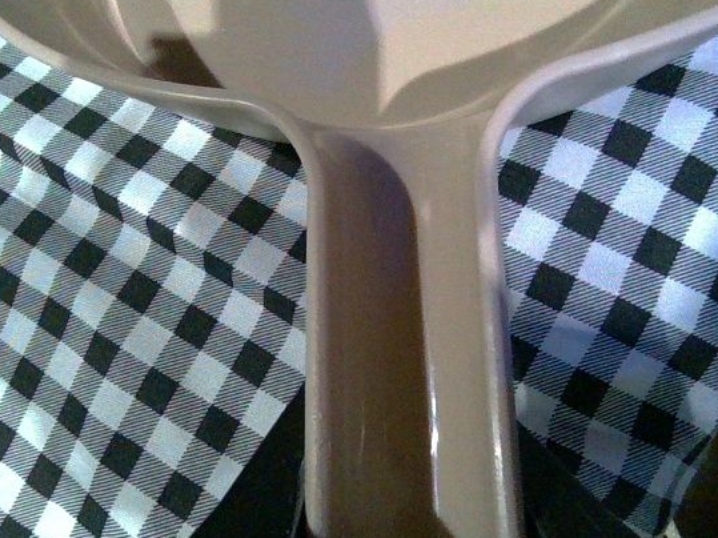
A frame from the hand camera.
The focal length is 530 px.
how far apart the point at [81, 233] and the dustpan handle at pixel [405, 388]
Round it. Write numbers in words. twelve centimetres
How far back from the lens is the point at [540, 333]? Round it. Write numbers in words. fourteen centimetres
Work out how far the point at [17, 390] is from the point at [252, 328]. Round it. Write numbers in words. eight centimetres
